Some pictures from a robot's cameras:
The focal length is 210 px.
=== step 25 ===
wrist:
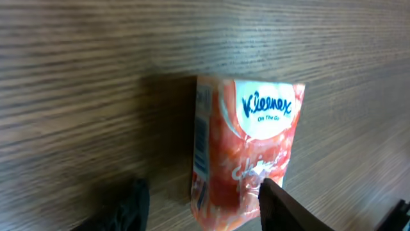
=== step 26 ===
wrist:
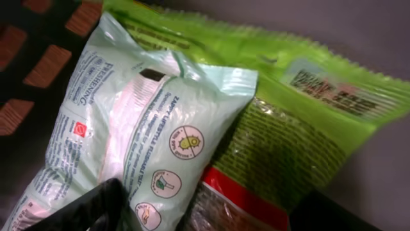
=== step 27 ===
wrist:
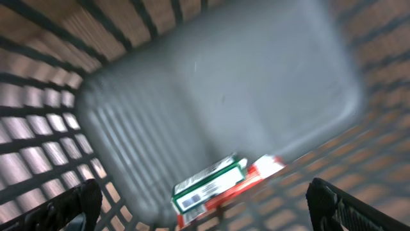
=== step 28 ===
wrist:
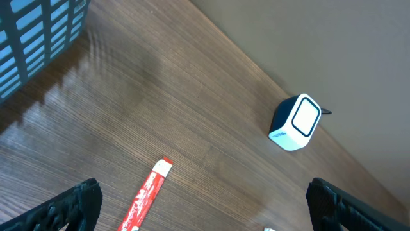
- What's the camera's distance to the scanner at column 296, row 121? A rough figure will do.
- Approximately 49 cm.
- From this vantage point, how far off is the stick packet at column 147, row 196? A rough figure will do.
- Approximately 33 cm.
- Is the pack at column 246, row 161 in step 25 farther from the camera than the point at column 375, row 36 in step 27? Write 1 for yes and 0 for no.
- 0
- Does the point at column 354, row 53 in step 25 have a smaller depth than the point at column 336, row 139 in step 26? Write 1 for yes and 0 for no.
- 0
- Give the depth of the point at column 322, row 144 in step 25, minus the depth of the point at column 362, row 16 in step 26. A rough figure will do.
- 9 cm.
